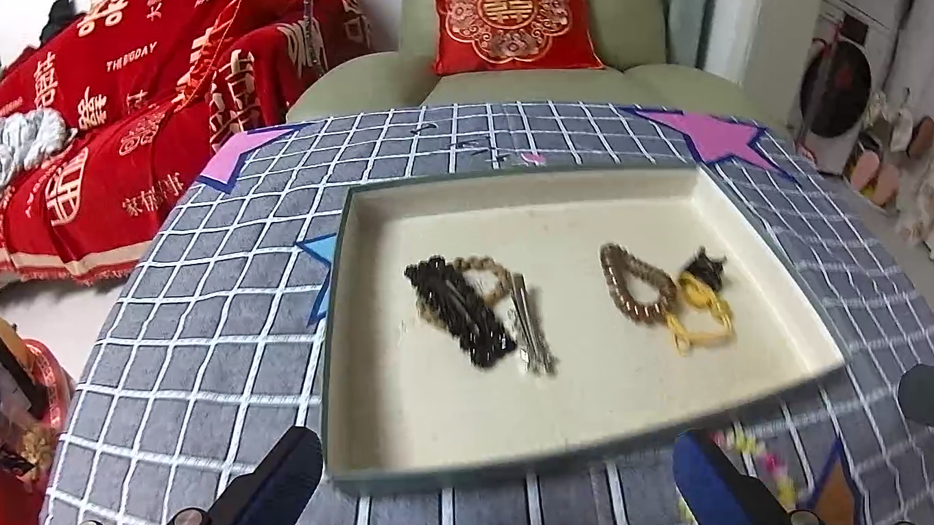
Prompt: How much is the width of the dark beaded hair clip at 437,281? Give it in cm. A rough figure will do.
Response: 3 cm

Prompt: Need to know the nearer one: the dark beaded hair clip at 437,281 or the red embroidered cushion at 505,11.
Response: the dark beaded hair clip

